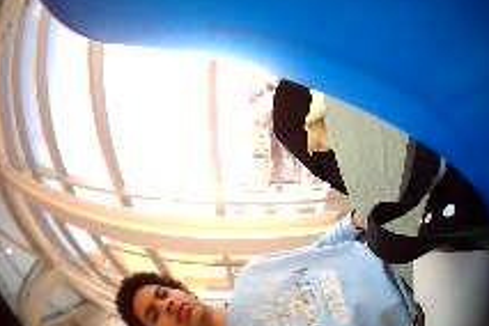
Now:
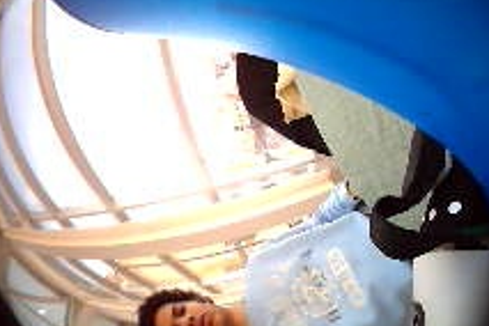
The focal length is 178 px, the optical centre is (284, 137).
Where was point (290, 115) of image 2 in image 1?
[314, 148]
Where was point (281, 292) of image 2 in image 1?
[266, 302]
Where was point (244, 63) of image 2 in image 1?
[282, 94]
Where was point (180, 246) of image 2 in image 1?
[173, 246]
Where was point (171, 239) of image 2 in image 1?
[166, 237]
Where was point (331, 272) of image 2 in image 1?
[321, 289]
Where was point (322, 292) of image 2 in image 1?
[307, 308]
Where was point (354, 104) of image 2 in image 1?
[368, 139]
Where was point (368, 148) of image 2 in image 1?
[374, 176]
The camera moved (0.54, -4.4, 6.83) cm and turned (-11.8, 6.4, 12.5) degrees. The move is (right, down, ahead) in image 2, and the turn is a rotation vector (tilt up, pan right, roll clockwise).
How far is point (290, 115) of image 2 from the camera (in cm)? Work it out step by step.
Match in image 1: (314, 148)
Lens distortion: small
Without the rotation = (314, 148) rotated by (11.8, -6.4, -12.5) degrees = (292, 107)
Shift in y = 107 - 115 = -8 px, too small to triangulate
Depth ≈ 69.6 cm
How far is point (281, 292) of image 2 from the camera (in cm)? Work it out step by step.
Match in image 1: (266, 302)
Lens distortion: too large to triangulate
Depth ≈ 34.2 cm
